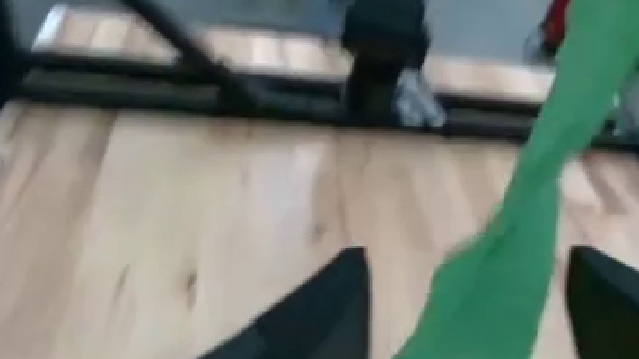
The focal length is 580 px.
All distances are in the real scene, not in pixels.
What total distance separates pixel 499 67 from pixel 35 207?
0.60 m

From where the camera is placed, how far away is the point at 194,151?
596 millimetres

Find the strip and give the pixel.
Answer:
(533, 192)

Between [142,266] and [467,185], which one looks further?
[467,185]

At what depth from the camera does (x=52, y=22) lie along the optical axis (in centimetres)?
71.9

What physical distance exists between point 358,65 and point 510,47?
219.9 centimetres

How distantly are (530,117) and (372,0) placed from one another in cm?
28.8

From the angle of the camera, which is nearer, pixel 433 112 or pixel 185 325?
pixel 185 325

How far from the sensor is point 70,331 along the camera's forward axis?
1.453 ft

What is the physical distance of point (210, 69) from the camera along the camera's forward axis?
1.988ft

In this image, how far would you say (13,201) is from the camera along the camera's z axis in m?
0.52

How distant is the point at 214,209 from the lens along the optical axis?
547mm

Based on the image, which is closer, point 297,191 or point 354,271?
point 354,271

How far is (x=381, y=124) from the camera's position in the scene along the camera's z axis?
661mm

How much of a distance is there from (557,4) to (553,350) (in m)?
2.42

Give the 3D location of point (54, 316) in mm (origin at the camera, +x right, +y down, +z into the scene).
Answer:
(-186, 99, 450)

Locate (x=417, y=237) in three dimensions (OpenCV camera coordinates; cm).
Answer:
(9.6, 5.6, 55.4)

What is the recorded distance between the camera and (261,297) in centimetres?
48.4
